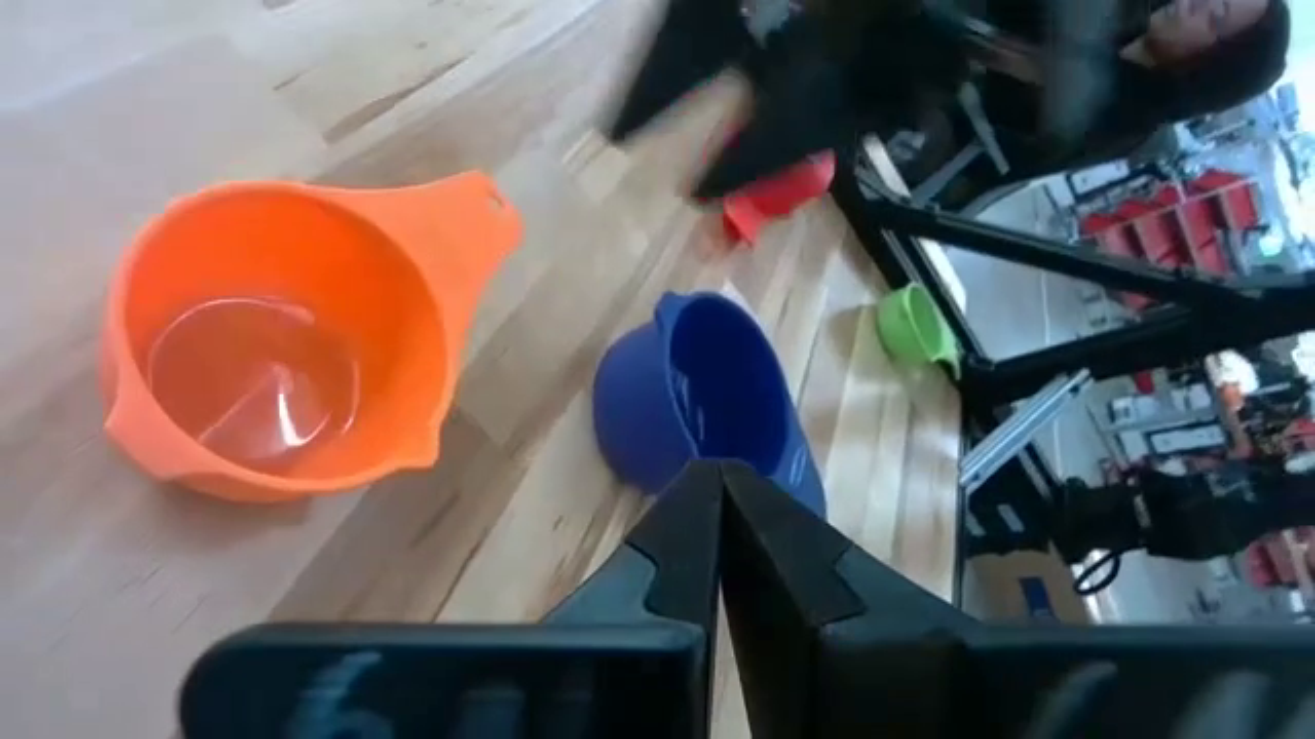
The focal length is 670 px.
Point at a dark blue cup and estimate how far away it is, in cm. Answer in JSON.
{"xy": [664, 362], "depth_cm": 25.9}
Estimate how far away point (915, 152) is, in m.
1.863
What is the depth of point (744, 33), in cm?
24.0
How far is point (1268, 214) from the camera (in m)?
4.874
